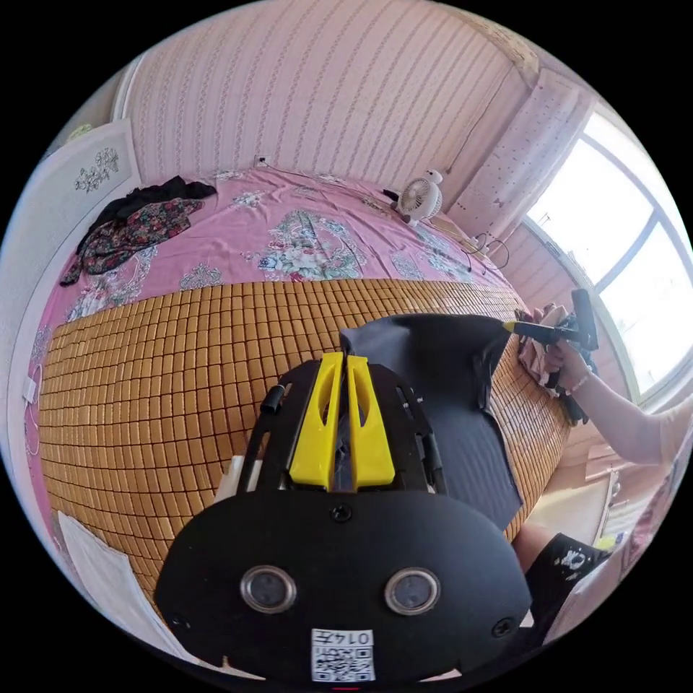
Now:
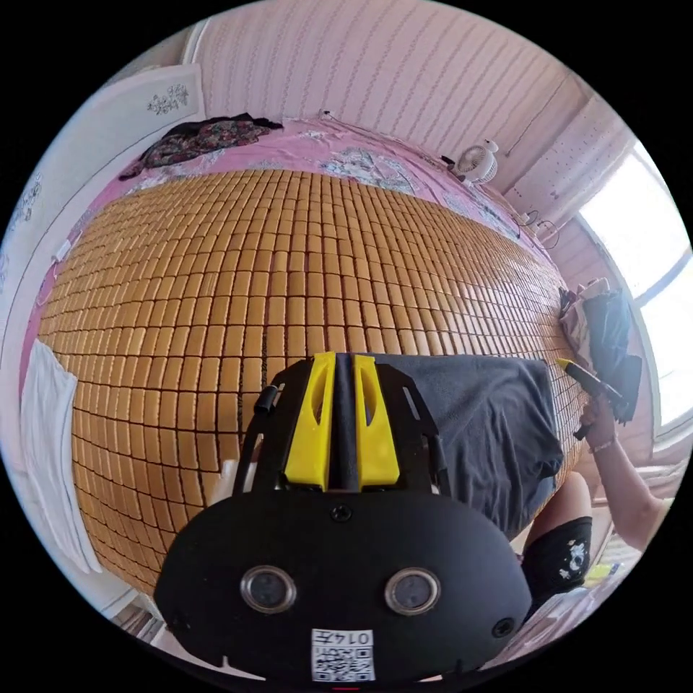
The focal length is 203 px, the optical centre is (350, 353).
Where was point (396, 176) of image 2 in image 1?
[341, 249]
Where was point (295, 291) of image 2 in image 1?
hidden
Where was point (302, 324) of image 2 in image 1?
hidden
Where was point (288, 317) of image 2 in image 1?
hidden
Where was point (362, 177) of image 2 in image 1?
[305, 269]
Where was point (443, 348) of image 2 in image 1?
hidden
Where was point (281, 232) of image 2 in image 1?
[242, 401]
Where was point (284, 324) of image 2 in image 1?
hidden
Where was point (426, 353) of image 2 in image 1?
hidden
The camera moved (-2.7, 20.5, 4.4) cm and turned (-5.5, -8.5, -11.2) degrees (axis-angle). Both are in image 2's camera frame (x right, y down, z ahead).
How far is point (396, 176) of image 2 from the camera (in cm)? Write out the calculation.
Same point in image 1: (341, 249)
Lens distortion: too large to triangulate
Depth by eye: about 50.0 cm
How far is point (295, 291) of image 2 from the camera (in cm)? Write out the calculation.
Same point in image 1: hidden, so can't triangulate
Depth by eye: about 24.4 cm
